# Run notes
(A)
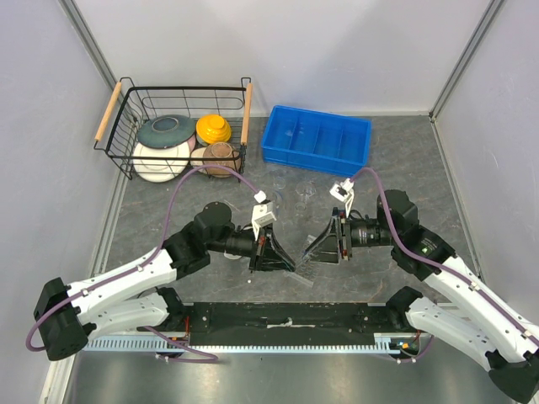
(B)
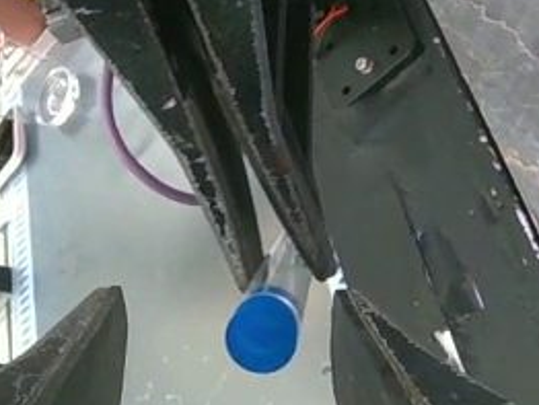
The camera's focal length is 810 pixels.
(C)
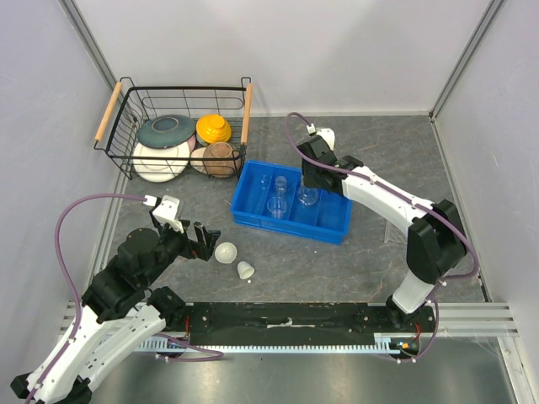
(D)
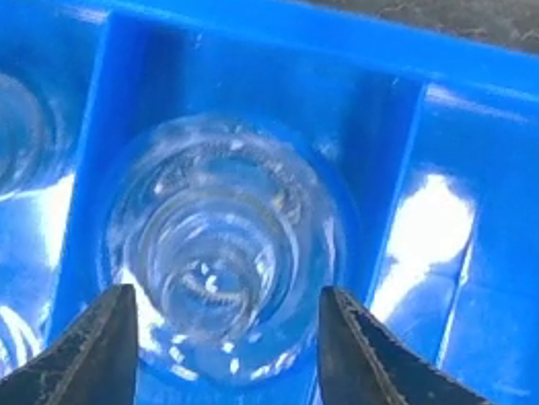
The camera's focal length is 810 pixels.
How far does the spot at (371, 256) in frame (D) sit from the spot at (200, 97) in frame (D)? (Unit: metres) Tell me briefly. Around 0.083 m.
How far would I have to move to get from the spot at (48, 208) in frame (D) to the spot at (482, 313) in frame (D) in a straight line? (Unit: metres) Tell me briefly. The distance is about 0.149 m.
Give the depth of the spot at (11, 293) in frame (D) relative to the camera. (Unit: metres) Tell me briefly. The depth is 0.273 m.
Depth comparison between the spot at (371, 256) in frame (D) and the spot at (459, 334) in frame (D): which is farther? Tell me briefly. The spot at (459, 334) in frame (D), it's more distant.
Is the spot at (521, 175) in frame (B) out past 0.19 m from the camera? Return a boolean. true
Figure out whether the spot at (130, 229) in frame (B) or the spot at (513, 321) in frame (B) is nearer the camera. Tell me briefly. the spot at (513, 321) in frame (B)
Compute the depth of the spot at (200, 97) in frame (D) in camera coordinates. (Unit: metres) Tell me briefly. Looks like 0.260 m.
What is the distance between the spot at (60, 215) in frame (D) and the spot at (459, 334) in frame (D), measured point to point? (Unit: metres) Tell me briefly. Estimated: 0.140 m.
